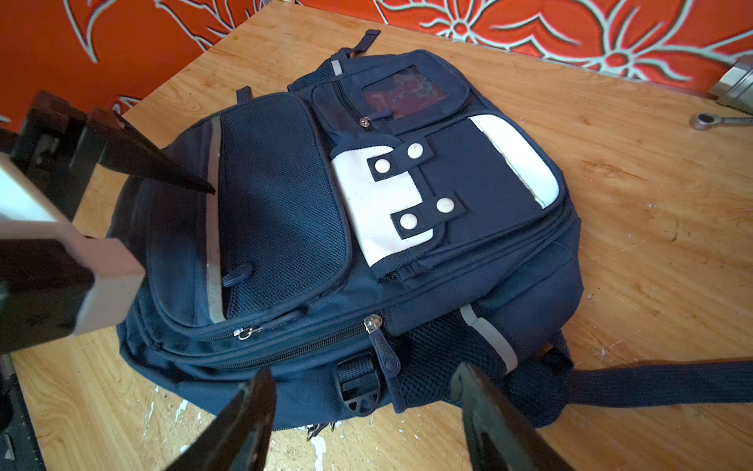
Suppose the black plastic buckle near (361, 387) leans over sideways onto the silver reflective strip near (213, 228). Which side of the black plastic buckle near (361, 387) should be propped, left or right, camera's view?
left
For a loop over y counting up from 0 in top-left-origin pixel coordinates, which is reached first, the silver reflective strip near (213, 228) or the small metal zip slider near (243, 333)?
the silver reflective strip
A curtain drawn across the picture starting from the left side would cover which first, the black plastic buckle near (361, 387) or the silver reflective strip near (213, 228)?
the silver reflective strip
If this photo were placed immediately to the left of another photo, would the small metal zip slider near (243, 333) be closer to the join than to this photo's outer edge?
no
Looking at a transparency of this image from its reverse side, is the small metal zip slider near (243, 333) to the left or right?
right
